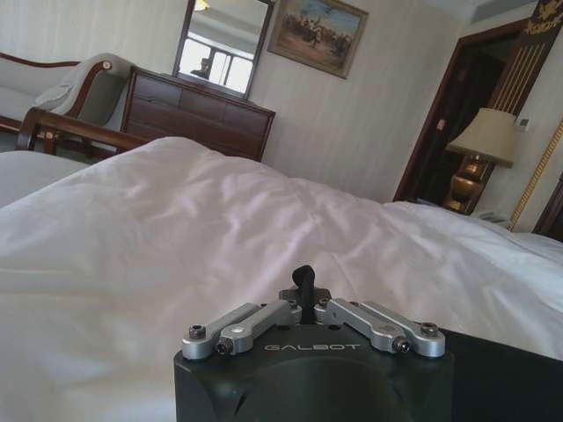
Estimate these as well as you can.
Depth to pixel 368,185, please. 369 centimetres
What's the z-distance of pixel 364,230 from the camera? 92 centimetres
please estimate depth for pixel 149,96 268 centimetres
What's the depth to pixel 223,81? 316 centimetres
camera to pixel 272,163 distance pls 348 centimetres
